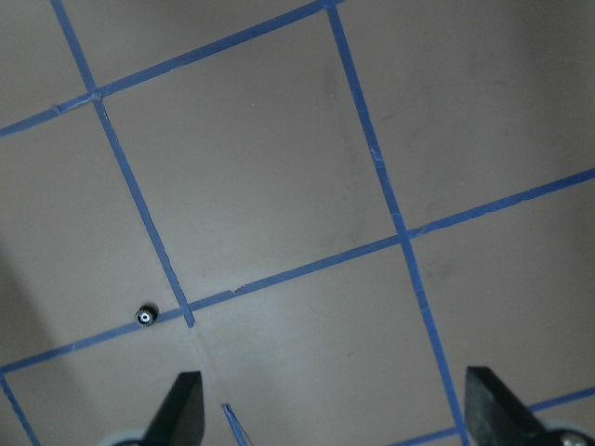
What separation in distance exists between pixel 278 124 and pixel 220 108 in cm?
5.9

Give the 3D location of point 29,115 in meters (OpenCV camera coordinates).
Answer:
(-0.274, -0.105, 0.428)

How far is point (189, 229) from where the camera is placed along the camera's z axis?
1.474 feet

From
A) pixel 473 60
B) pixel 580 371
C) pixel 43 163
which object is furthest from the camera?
pixel 580 371

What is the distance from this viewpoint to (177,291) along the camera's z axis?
0.464m

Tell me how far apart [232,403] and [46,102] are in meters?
0.377

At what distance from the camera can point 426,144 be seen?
1.396 ft

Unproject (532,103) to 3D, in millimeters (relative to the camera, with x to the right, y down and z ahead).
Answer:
(222, -113, 414)

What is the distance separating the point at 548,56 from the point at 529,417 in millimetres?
398

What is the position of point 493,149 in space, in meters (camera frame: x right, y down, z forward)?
(0.188, -0.070, 0.425)

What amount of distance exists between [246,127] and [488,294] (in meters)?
0.307

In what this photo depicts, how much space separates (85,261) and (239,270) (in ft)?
0.541

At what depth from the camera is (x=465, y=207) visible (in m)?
0.438

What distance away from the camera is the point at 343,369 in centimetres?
47.9

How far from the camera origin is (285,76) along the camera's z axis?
1.361 ft

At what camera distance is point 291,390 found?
0.487 meters

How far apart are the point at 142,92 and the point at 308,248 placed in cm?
22.7

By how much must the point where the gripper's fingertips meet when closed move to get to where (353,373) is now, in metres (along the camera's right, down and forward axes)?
(0.046, 0.112, 0.321)

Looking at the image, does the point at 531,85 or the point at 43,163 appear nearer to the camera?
the point at 531,85

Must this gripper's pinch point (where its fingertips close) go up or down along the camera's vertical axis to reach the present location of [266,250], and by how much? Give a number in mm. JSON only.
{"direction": "up", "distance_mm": 28}

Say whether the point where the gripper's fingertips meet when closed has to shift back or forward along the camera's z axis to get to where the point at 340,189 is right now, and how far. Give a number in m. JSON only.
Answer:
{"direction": "forward", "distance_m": 0.277}

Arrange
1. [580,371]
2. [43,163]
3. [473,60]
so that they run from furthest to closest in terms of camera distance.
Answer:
1. [580,371]
2. [43,163]
3. [473,60]

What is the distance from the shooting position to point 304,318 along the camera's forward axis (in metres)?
0.467

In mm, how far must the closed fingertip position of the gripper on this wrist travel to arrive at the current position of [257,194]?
299

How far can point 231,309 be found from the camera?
0.467m

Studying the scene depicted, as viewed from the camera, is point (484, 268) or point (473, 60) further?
point (484, 268)

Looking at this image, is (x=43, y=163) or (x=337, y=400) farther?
(x=337, y=400)
